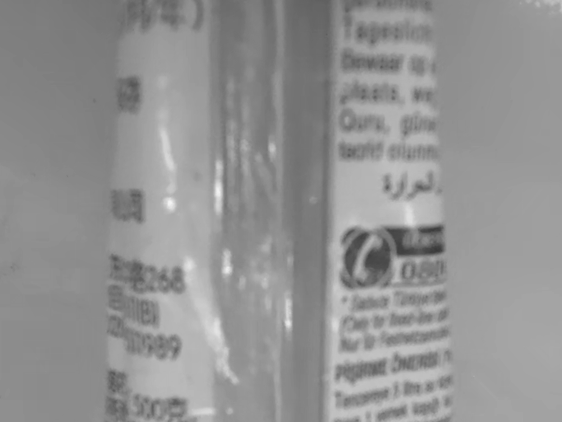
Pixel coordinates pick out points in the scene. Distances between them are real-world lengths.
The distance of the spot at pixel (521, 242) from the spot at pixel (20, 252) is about 13 cm.
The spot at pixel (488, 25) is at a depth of 13 cm.
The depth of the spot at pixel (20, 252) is 14 cm.
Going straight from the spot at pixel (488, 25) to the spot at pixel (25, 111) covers 11 cm.
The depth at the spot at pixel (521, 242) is 14 cm.
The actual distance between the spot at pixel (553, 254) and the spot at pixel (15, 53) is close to 14 cm.
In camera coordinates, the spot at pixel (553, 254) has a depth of 14 cm.
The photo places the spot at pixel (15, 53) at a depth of 13 cm.
